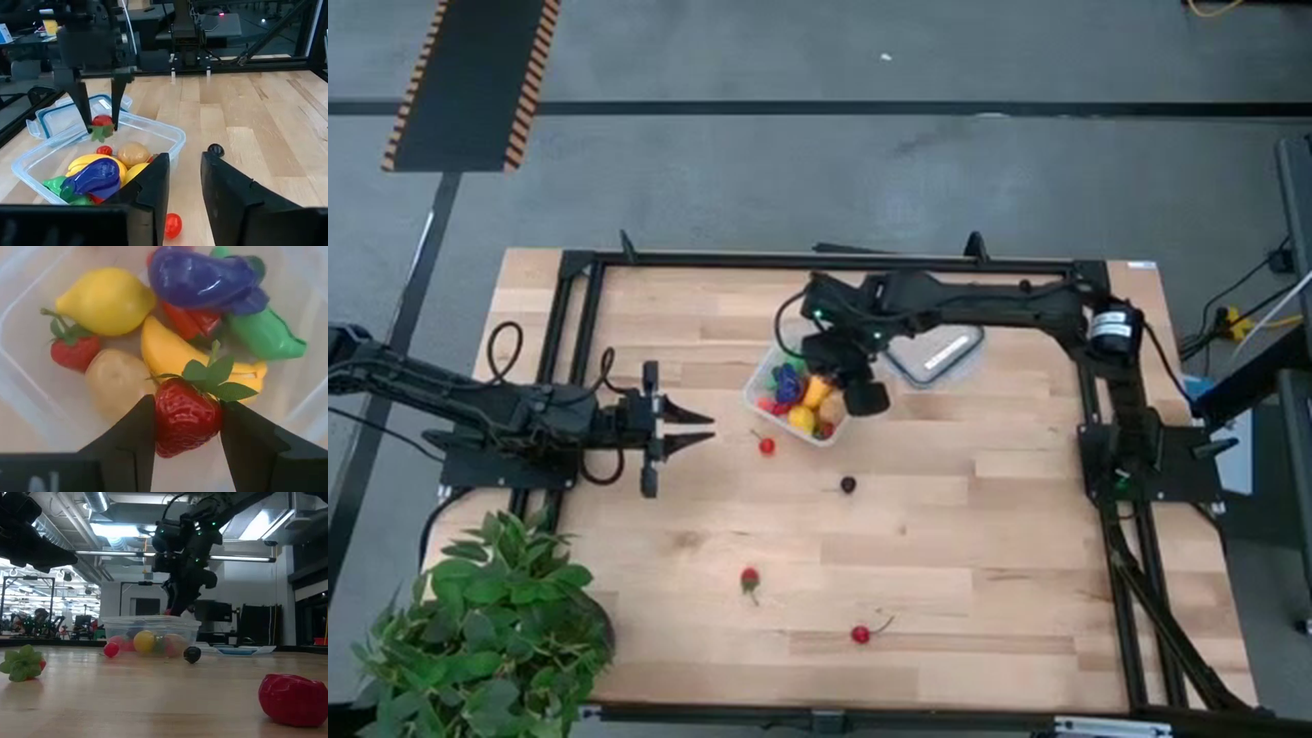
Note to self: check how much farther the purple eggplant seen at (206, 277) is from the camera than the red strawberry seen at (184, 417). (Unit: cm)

The gap is 3.0 cm.

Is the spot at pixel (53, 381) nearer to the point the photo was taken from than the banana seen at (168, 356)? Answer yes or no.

no

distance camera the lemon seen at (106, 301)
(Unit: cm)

The lemon seen at (106, 301) sits about 13.5 cm away.

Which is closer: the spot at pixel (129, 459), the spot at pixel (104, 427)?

The spot at pixel (129, 459) is closer.

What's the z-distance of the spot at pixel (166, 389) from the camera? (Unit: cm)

9.9 cm from the camera.

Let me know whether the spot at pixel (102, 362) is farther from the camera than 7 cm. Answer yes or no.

yes

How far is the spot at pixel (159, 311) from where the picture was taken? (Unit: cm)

About 15.6 cm.

